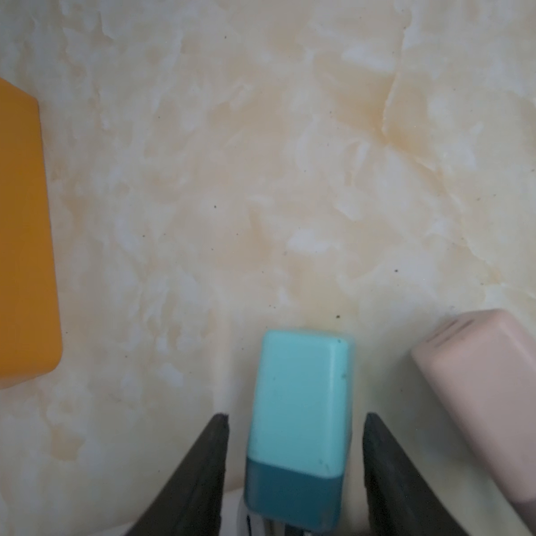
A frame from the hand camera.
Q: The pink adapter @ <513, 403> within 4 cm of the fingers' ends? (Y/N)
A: N
